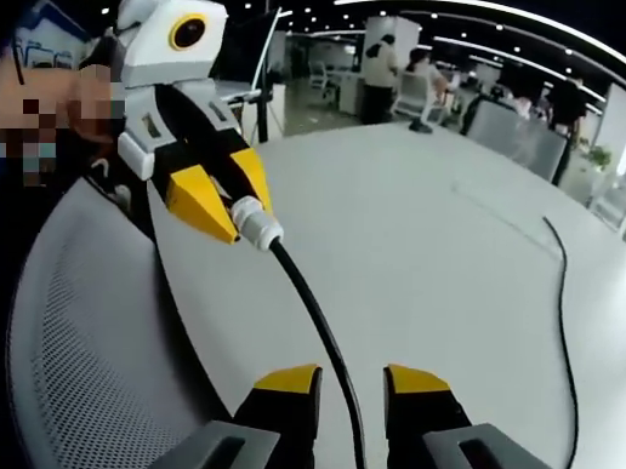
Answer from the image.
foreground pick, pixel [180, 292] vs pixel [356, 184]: Pixel [180, 292]
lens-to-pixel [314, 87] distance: 445 cm
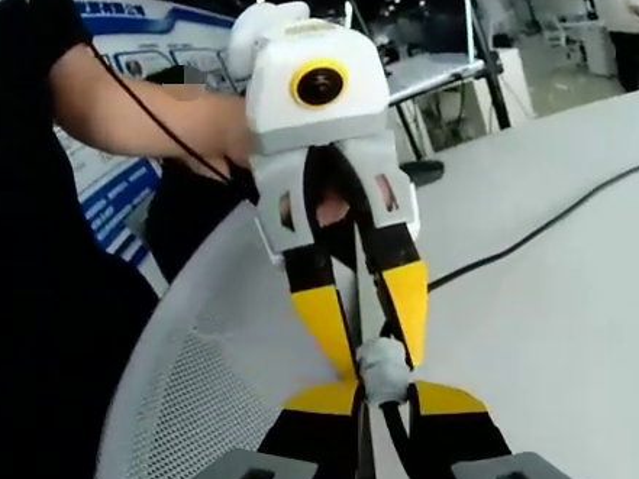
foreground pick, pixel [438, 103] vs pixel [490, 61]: Pixel [490, 61]
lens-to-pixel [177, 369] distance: 21 cm
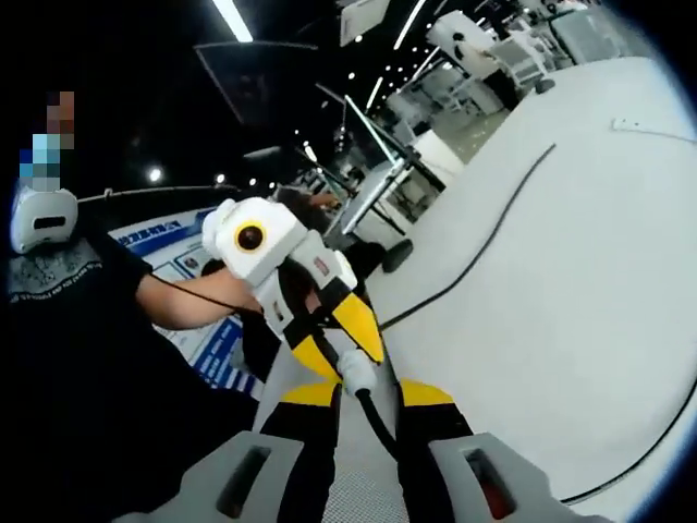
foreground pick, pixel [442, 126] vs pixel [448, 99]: Pixel [448, 99]
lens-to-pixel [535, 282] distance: 21 cm
